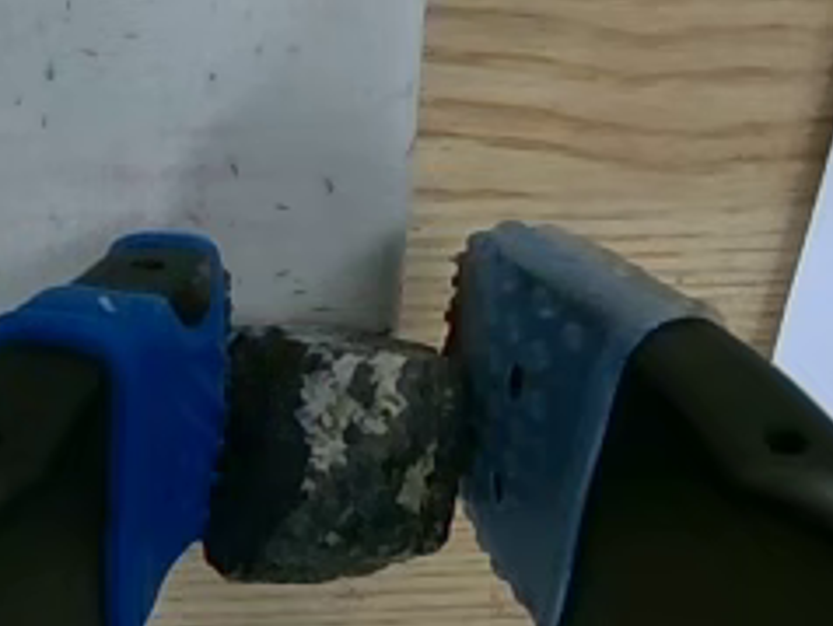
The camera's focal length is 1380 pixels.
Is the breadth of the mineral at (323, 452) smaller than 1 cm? no
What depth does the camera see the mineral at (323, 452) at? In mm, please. 125 mm
